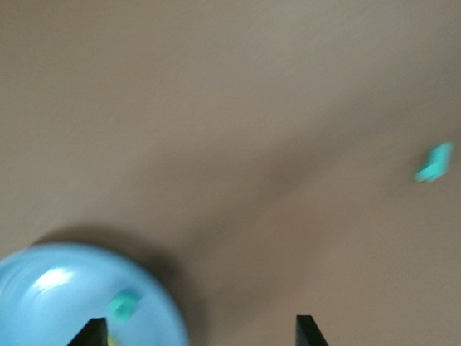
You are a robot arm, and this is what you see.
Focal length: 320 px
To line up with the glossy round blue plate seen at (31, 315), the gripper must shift left.
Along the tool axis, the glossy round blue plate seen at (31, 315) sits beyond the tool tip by 12.8 centimetres.
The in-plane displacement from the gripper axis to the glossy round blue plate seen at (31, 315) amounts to 16.9 centimetres to the left and 5.4 centimetres down.
